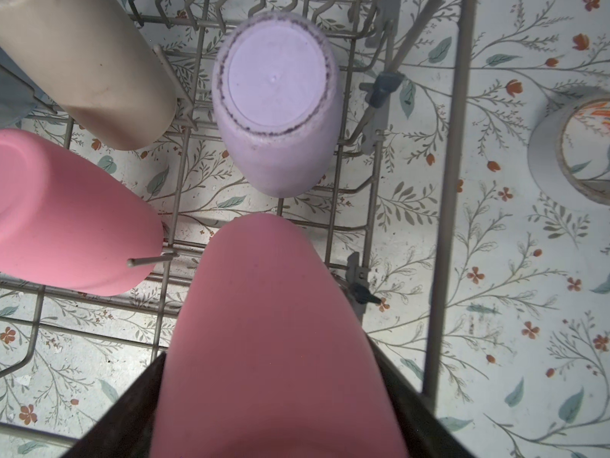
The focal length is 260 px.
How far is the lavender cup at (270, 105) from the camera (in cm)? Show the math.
Actual size ≈ 5.3 cm
Edge pixels: (214, 114), (341, 96)
Size in the image = √((341 − 214)² + (114 − 96)²) = 128 px
Depth = focal length × actual size ÷ size in the image = 260 × 5.3 ÷ 128 = 10.8 cm
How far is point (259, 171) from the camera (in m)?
0.130
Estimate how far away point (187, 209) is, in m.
0.255
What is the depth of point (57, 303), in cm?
25.6
